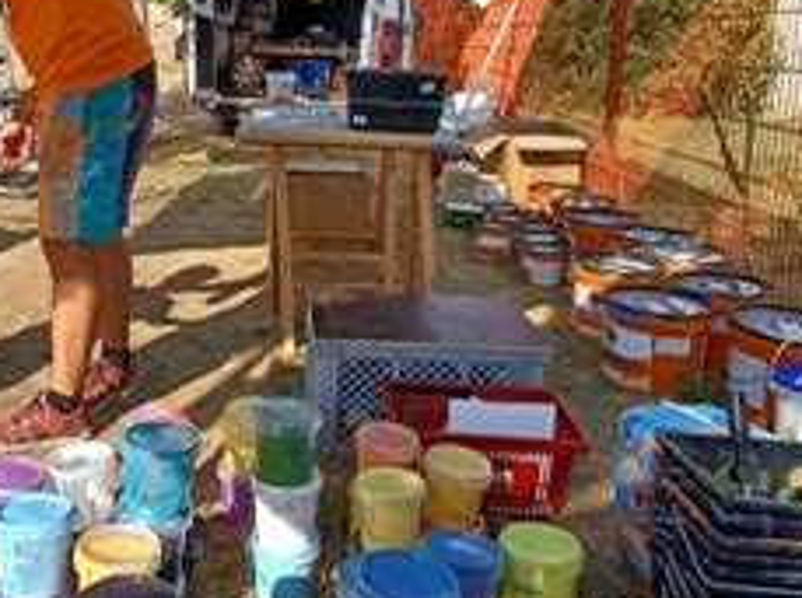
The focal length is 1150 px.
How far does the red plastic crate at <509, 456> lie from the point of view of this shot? about 1.751 m
